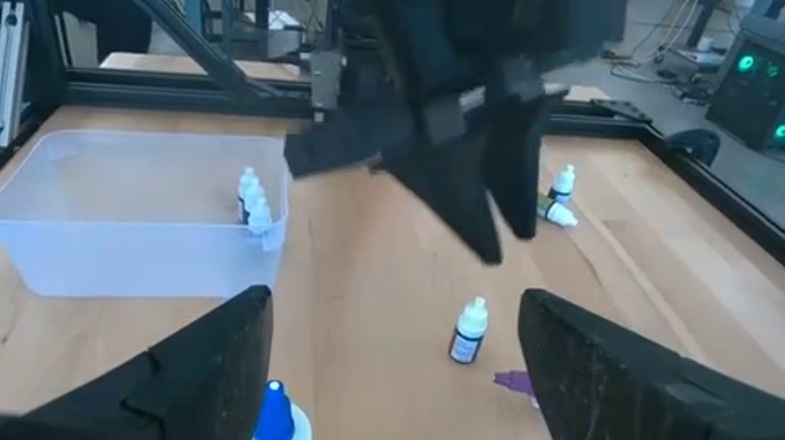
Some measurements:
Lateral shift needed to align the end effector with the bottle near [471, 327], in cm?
6.5 centimetres right
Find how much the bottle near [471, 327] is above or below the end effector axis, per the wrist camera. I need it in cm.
11.7 centimetres down
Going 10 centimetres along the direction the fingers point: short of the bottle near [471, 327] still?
Yep
